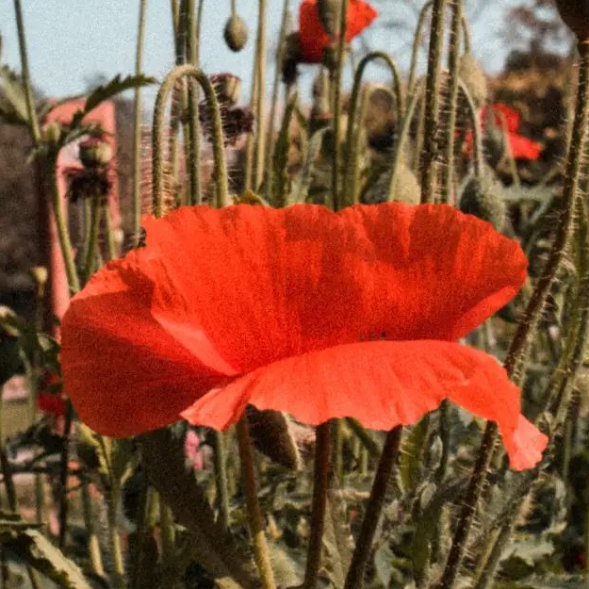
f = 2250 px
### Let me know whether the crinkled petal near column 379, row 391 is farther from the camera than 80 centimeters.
Nope

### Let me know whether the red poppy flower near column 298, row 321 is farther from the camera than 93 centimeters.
Nope

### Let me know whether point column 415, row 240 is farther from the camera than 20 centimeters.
Yep

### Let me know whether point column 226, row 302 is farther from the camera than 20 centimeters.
Yep

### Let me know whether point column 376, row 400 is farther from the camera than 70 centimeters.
Nope

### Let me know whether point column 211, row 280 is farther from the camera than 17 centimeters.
Yep

